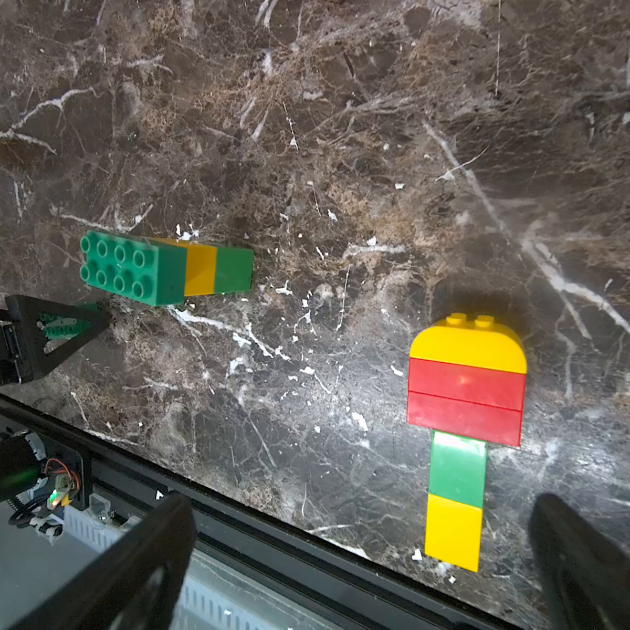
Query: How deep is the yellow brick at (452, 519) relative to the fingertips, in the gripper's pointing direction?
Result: Something like 7.5 centimeters.
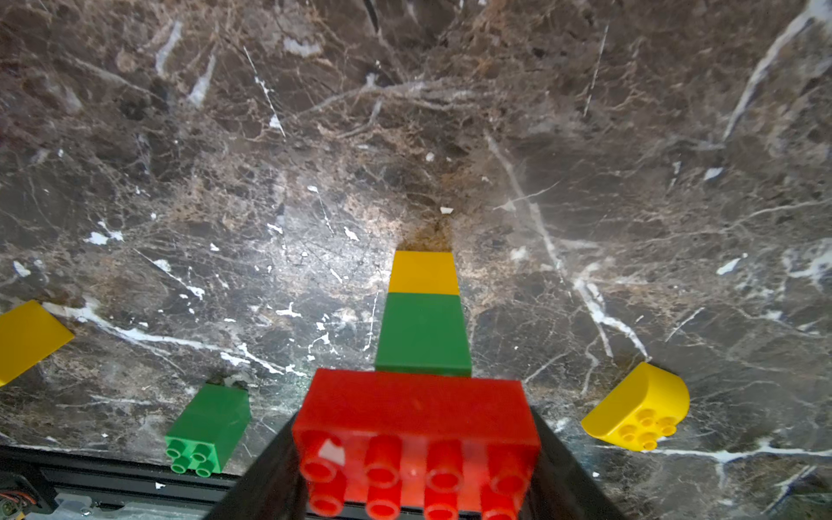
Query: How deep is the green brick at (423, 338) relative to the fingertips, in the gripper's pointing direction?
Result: Something like 1.9 centimeters.
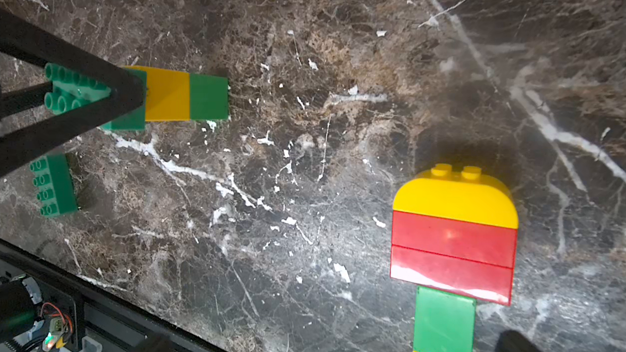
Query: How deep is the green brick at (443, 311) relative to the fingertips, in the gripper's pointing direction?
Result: Something like 7.0 centimeters.
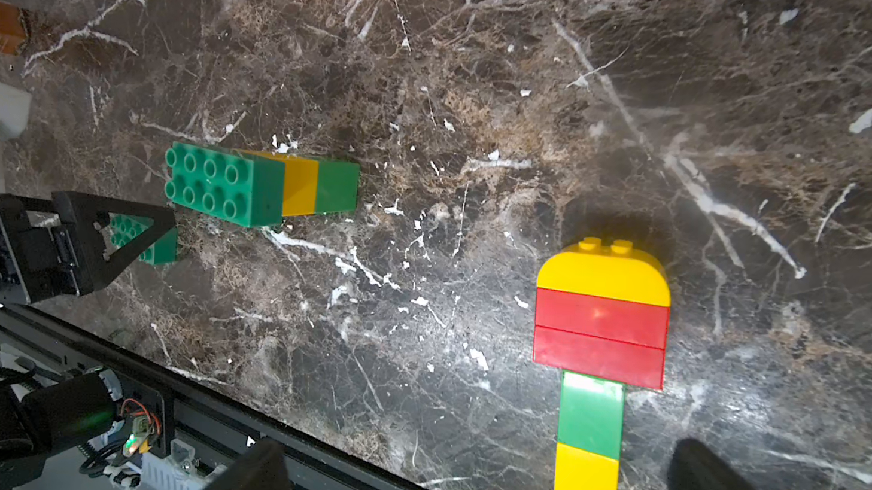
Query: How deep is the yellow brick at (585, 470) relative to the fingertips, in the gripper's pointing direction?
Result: Something like 7.4 centimeters.
